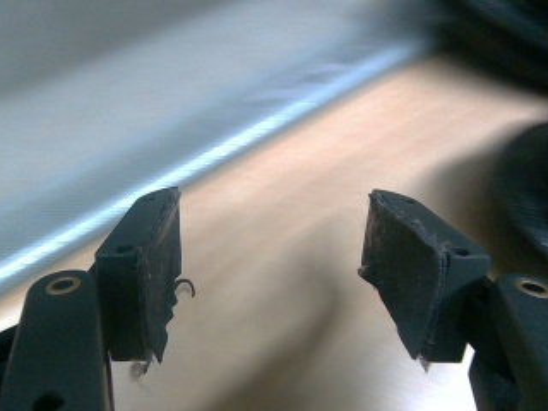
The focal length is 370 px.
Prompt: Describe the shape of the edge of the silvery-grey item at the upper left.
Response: It is a long, mostly straight edge running diagonally.

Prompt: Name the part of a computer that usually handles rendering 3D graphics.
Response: The graphics processor (GPU)

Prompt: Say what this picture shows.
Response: Two worn black gripper fingers are held open over a light brown surface, with a blurry silvery-grey item at the upper left and dark objects at the right.

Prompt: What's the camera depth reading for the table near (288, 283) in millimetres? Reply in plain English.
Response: The distance between the lens and the table near (288, 283) is 123 millimetres.

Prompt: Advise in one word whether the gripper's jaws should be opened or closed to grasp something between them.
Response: Closed

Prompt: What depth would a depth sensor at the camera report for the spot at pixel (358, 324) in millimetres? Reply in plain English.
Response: In this image, the depth of the spot at pixel (358, 324) is roughly 118 millimetres.

